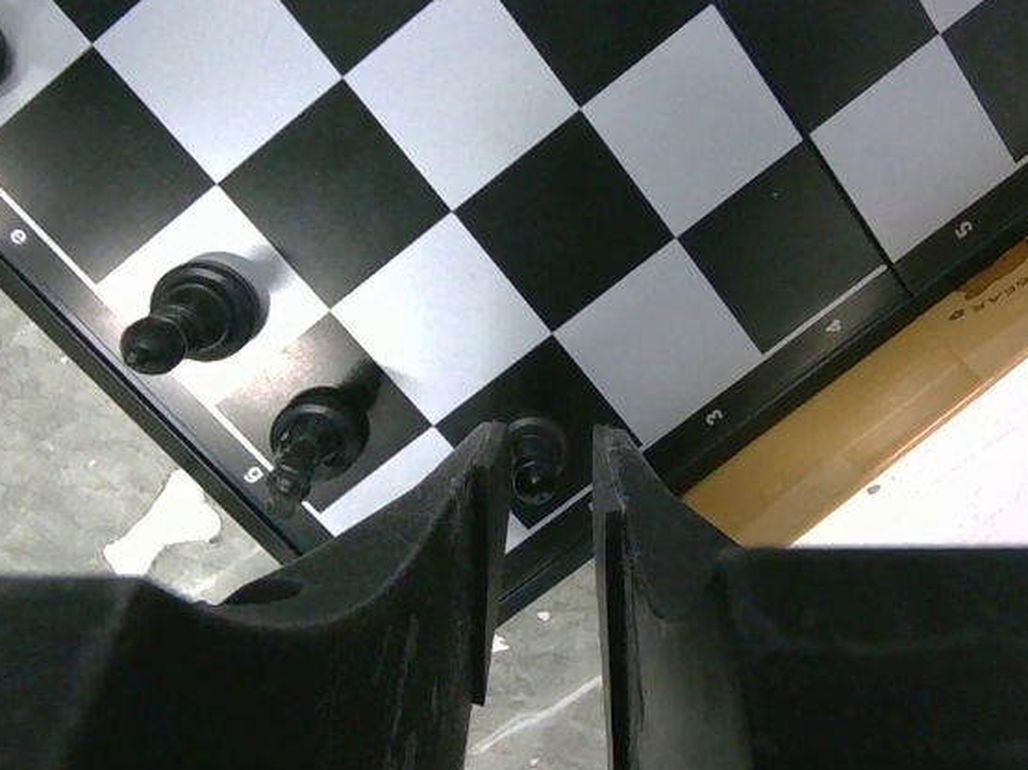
<question>How far away does the board sit from the point where this was shot? Roughly is fine. Reply in plain English.</question>
<answer>I'd say 6in.</answer>
<question>distance camera the black pawn at <204, 321>
Roughly is fine. Reply in plain English.</question>
<answer>Its depth is about 6in.</answer>
